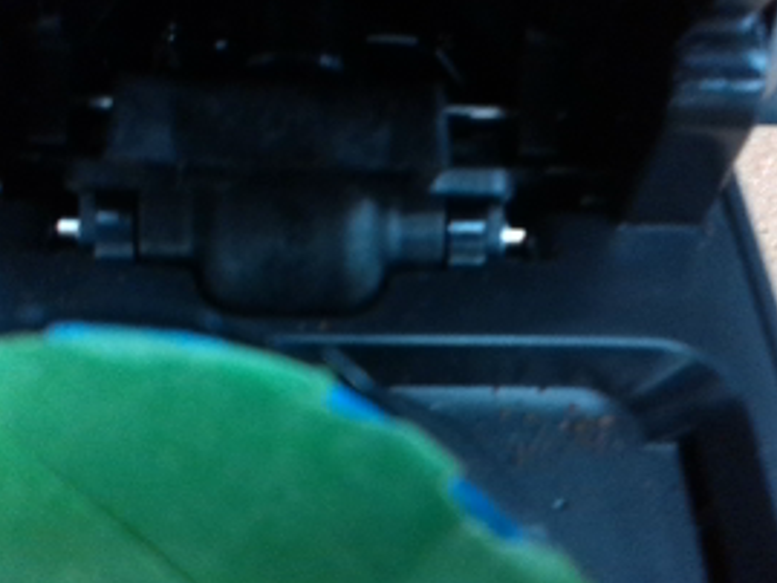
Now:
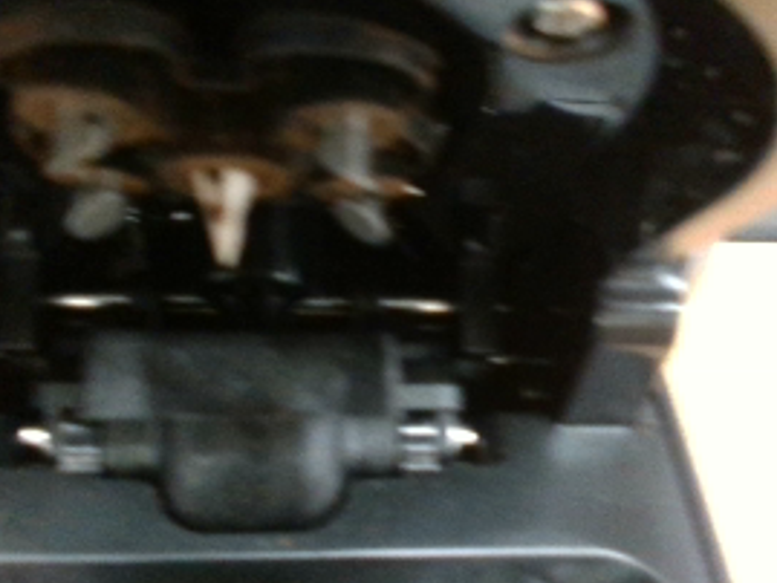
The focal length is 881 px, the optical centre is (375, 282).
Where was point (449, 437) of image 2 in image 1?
[498, 233]
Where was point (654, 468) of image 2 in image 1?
[718, 264]
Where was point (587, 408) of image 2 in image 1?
[653, 202]
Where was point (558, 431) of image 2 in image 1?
[619, 229]
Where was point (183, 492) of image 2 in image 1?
[220, 276]
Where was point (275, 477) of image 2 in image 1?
[316, 261]
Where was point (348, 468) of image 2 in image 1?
[391, 258]
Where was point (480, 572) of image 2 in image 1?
[529, 365]
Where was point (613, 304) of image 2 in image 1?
[690, 77]
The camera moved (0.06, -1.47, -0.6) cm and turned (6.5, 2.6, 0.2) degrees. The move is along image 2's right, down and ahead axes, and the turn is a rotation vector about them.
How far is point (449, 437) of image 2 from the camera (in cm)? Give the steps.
Match in image 1: (498, 233)
Lens distortion: small
Corrected for the turn = (498, 233) rotated by (-6.5, -2.6, -0.2) degrees = (457, 333)
Shift in y = 333 - 437 = -104 px
Pixels from centre = 333 - 282 = 51 px
Depth = (focal length · move down - pixels from centre · move ahead) / shift = (881 · (-1.47) - 51 · (-0.6)) / (-104) = (-1295.07 - (-30.6)) / (-104) = -1264.47 / (-104) = 12.2 cm
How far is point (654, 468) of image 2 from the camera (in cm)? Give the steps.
Match in image 1: (718, 264)
Lens distortion: small
Corrected for the turn = (718, 264) rotated by (-6.5, -2.6, -0.2) degrees = (674, 363)
Shift in y = 363 - 468 = -105 px
Pixels from centre = 363 - 282 = 81 px
Depth = (focal length · move down - pixels from centre · move ahead) / shift = (881 · (-1.47) - 81 · (-0.6)) / (-105) = (-1295.07 - (-48.6)) / (-105) = -1246.47 / (-105) = 11.9 cm
